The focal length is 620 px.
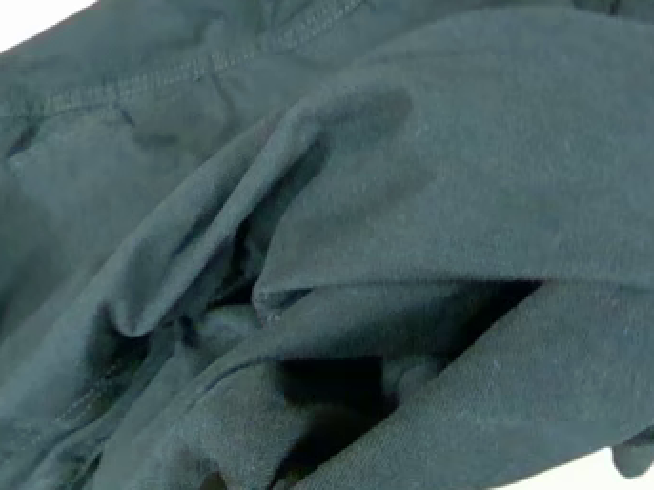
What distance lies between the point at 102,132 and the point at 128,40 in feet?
0.158

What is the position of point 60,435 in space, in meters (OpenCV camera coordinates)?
(-0.125, 0.089, 0.273)

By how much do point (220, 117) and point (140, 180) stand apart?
5.1 centimetres

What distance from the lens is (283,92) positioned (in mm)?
303

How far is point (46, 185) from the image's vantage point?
30.7 cm

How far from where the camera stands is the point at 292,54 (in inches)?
12.06

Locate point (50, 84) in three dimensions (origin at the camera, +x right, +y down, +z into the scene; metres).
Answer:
(-0.144, -0.084, 0.311)

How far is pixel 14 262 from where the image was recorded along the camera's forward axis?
0.306 meters

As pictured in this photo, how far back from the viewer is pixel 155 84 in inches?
12.18

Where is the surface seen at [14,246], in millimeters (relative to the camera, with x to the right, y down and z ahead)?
(-164, 1, 306)

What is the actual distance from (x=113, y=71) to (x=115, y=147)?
4.0 centimetres

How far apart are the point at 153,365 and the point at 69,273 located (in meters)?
0.065

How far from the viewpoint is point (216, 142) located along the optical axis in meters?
0.300

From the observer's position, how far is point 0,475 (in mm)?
271

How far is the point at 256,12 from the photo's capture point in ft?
1.011

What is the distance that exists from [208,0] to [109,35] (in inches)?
2.11

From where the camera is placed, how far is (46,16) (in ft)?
1.063
